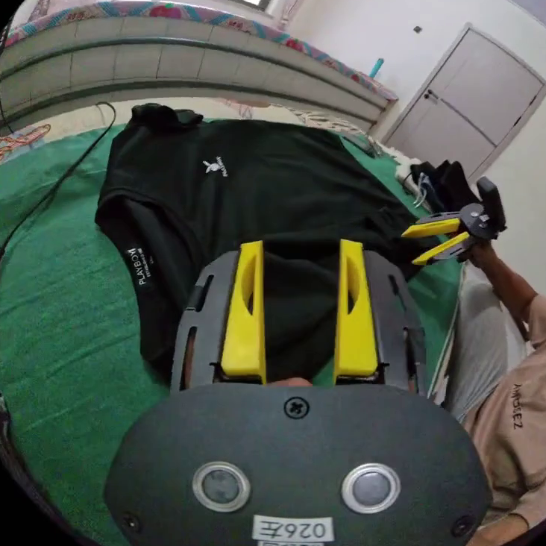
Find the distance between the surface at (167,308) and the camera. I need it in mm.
Roughly 218 mm.
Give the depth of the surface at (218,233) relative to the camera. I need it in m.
It's roughly 0.292 m from the lens.
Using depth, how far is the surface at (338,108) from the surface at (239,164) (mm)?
Estimated: 1925 mm.
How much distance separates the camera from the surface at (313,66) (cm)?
That's 103.6 cm.
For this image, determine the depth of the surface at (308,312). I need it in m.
0.267 m or so.
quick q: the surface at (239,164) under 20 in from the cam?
Yes
